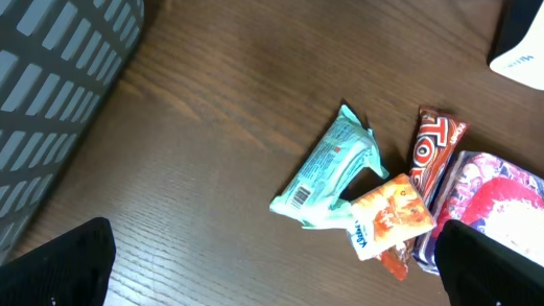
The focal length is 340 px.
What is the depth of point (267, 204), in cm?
34.1
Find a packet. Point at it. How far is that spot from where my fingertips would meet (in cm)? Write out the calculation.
Where the fingertips would meet: pixel (269, 238), depth ≈ 9.5 cm
Packet: pixel (346, 153), depth ≈ 31.5 cm
Ahead = object depth - fingertip depth = 31.5 - 9.5 = 22.0 cm
Right of the fingertips ≈ 6.9 cm
Down from the fingertips ≈ -0.2 cm
Total distance = √(ahead² + right² + down²) = √(22.0² + 6.9² + (-0.2)²) = 23.1 cm
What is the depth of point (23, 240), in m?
0.305
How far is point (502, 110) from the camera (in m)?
0.392
